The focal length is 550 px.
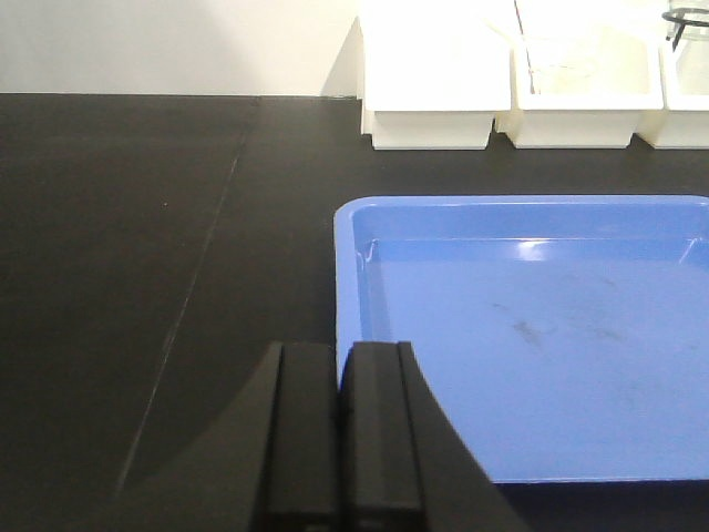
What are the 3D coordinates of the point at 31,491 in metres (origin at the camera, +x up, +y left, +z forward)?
(-0.120, 0.148, 0.265)

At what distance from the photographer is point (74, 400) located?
1.031 ft

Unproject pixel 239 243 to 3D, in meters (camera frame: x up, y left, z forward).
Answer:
(-0.001, 0.084, 0.458)

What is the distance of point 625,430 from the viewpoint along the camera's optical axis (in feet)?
0.964

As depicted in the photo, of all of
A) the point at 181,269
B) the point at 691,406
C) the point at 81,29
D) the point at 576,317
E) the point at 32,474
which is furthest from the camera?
the point at 81,29

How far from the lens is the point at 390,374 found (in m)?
0.100

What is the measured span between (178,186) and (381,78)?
0.238 m

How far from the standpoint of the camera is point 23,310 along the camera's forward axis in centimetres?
38.0

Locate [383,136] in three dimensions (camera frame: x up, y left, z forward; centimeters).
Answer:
(11.9, -5.0, 62.1)

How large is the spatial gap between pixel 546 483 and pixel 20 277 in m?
0.379

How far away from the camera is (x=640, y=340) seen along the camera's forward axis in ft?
1.155

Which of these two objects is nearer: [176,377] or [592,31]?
[176,377]

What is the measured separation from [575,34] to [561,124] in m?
0.188

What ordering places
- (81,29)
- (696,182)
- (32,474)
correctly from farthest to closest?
(81,29) → (696,182) → (32,474)

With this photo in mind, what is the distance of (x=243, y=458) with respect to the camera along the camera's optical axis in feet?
0.247

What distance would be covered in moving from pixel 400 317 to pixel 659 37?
0.466 m

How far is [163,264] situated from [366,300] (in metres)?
0.164

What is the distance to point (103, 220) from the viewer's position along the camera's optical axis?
0.487 meters

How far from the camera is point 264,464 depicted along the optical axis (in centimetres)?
7.5

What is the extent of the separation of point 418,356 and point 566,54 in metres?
0.559

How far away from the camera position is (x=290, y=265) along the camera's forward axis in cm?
43.1

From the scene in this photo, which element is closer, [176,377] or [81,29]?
[176,377]
